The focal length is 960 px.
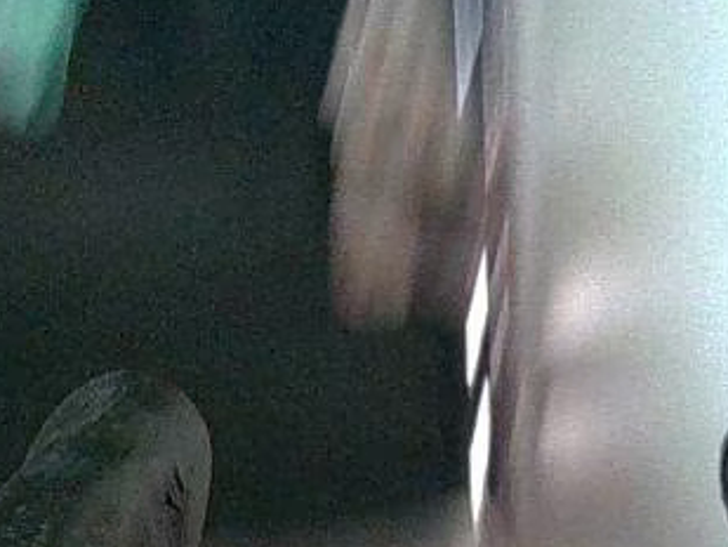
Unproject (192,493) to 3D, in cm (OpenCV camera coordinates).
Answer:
(-1.6, 2.1, 9.0)

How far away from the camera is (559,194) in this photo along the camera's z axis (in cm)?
91.7

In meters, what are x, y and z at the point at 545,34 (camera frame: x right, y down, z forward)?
(0.167, -0.218, 0.908)

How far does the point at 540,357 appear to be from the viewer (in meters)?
1.06

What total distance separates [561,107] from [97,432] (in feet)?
2.76

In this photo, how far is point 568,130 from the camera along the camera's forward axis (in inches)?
34.43

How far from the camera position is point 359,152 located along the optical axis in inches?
35.63

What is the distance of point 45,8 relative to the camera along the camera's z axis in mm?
808

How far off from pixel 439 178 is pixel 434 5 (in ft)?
0.50

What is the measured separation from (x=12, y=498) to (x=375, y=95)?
0.81 meters

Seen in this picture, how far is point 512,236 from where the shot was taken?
42.43 inches

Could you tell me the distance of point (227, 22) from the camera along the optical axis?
0.94 meters

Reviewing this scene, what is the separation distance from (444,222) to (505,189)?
7.5 centimetres

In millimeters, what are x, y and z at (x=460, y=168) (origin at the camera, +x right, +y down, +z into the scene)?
(95, -101, 955)

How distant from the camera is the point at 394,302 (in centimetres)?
112.4

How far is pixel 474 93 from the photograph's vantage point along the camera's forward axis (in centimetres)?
90.4
